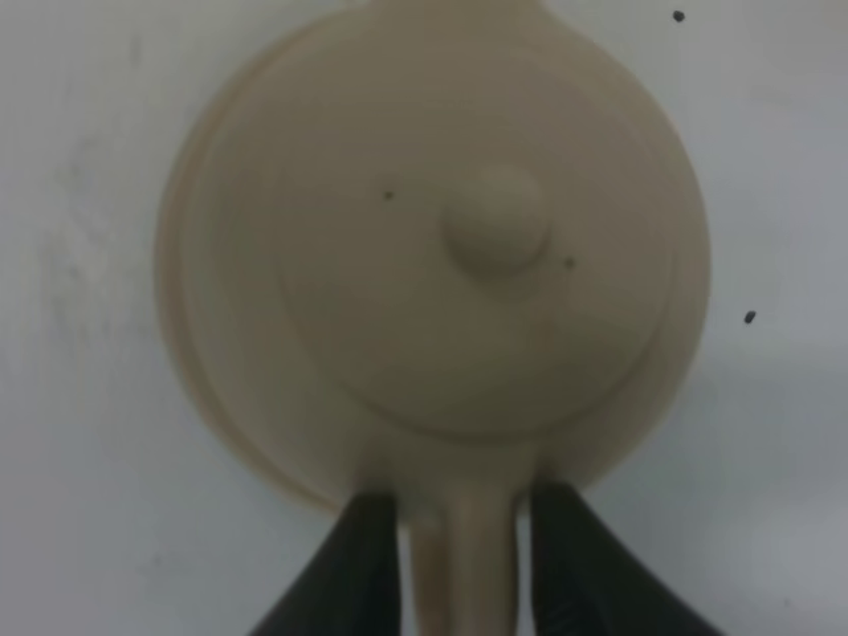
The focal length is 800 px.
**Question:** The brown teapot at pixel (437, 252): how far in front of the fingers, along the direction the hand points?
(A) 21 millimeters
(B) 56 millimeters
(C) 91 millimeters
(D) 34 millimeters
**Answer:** B

